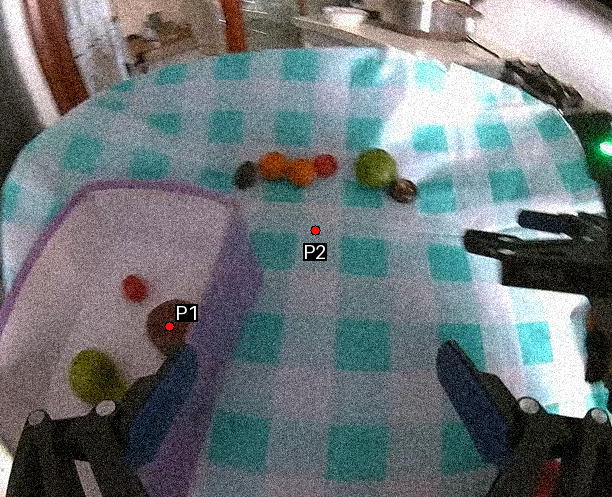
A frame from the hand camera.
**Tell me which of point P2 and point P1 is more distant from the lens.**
point P2

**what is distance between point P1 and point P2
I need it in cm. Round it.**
22

